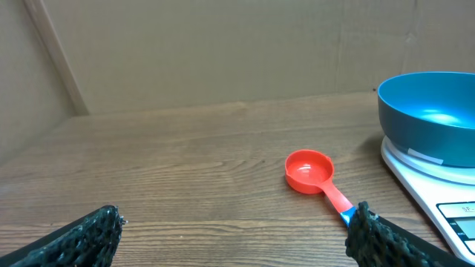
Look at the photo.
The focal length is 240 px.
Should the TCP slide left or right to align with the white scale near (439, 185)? right
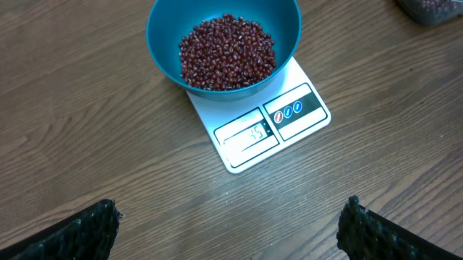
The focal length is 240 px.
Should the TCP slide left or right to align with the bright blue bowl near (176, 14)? left
